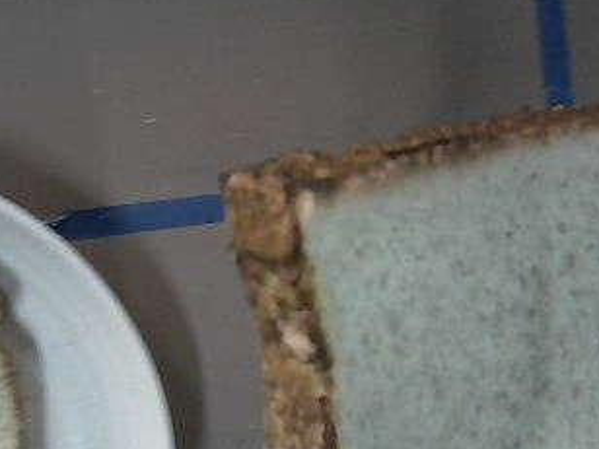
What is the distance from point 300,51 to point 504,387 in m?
0.169

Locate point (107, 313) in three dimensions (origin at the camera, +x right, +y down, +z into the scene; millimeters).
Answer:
(-59, 28, 277)

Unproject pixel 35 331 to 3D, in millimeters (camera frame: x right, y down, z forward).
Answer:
(-87, 35, 295)

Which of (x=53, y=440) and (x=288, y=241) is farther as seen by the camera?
(x=53, y=440)

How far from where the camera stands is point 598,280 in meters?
0.179

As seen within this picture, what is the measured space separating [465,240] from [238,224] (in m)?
0.039

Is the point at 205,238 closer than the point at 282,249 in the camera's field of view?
No

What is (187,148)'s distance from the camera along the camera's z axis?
30.3cm

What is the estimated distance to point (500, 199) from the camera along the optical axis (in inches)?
6.16

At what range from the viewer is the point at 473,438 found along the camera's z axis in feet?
0.534

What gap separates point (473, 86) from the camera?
316mm

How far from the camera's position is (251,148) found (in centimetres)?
30.6

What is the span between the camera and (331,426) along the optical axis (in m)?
0.139

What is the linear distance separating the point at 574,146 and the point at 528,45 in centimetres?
15.9

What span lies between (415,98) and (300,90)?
0.039m

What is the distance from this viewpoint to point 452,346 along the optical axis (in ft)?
0.507

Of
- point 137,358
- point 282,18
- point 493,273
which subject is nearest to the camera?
point 493,273

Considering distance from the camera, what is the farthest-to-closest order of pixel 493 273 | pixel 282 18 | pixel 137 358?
1. pixel 282 18
2. pixel 137 358
3. pixel 493 273

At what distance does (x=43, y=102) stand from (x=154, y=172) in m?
0.042

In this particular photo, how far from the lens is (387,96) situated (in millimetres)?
311

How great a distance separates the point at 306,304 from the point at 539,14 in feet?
0.710

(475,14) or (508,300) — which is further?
(475,14)

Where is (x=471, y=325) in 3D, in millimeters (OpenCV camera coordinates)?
(30, 18, 157)
